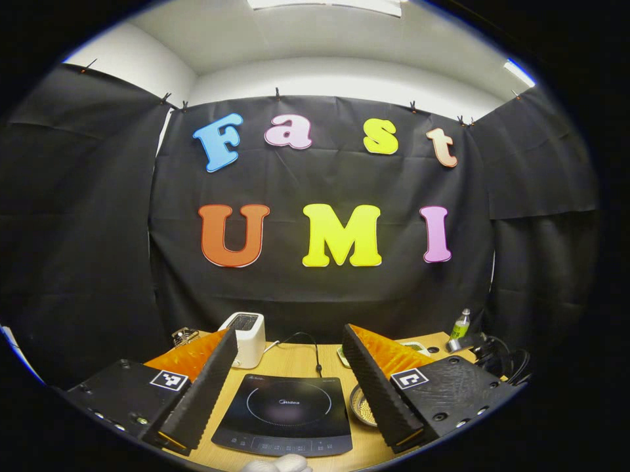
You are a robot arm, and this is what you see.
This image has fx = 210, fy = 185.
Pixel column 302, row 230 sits 0.83 m from the camera.
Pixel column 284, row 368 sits 0.55 m from the camera.
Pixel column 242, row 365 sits 0.49 m from the camera.
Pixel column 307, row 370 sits 0.55 m from the camera.
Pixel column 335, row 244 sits 0.84 m from the camera.
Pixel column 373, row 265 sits 0.84 m from the camera.
